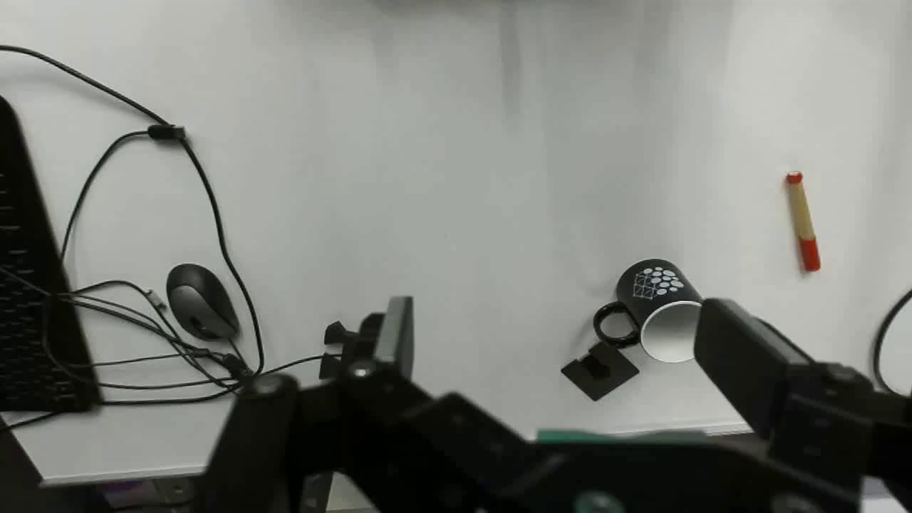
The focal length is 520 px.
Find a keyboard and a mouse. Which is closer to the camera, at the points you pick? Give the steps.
Keyboard: at (39, 389), depth ≈ 76.5 cm
Mouse: at (197, 294), depth ≈ 65.7 cm
Comparison: 65.7 < 76.5
Answer: mouse
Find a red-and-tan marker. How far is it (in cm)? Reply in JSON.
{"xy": [793, 179], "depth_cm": 59.4}
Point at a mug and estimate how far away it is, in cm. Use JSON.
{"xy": [660, 300], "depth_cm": 58.2}
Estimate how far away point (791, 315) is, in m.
0.68
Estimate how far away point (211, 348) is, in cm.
73.2
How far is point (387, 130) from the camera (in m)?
0.59
